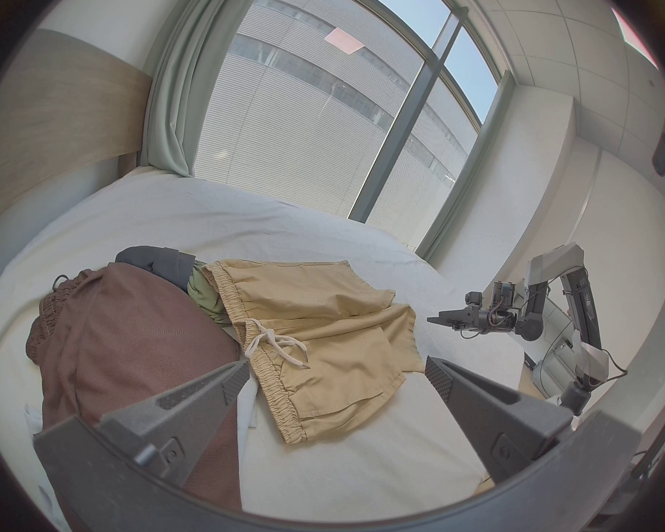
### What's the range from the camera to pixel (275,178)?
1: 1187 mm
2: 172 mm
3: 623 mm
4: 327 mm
1: 1187 mm

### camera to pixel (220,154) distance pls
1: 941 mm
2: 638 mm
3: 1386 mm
1: 941 mm

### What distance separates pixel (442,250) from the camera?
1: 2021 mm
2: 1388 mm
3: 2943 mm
1: 2021 mm

